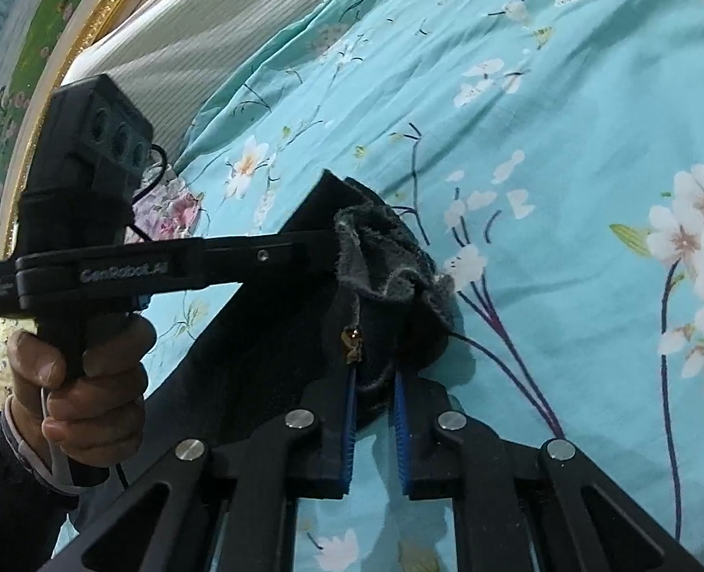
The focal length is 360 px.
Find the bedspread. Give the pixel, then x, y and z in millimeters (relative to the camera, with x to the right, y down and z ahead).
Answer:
(609, 108), at (99, -66, 98)

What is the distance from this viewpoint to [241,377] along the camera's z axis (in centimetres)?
20.0

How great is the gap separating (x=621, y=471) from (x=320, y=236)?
137 mm

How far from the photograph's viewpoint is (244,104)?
0.505 meters

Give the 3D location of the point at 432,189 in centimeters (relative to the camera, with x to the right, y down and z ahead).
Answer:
(3.8, -4.5, 16.0)

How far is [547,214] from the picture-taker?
10.9cm

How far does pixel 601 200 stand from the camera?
9.3 cm

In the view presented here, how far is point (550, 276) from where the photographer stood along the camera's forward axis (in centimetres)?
10.0

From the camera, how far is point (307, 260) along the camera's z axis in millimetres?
146

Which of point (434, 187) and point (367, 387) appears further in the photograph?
point (434, 187)

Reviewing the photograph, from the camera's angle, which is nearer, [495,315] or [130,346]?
[495,315]

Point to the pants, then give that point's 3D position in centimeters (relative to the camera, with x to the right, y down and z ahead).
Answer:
(388, 283), at (1.1, -0.1, 10.6)

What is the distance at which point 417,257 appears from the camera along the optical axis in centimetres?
12.3

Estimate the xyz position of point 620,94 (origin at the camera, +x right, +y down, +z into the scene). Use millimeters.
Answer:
(105, -73, 95)

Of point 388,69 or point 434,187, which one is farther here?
point 388,69

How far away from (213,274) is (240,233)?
10.65 inches

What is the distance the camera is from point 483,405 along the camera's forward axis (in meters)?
0.099

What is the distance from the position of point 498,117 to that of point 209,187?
0.510m

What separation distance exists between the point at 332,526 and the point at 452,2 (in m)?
0.381
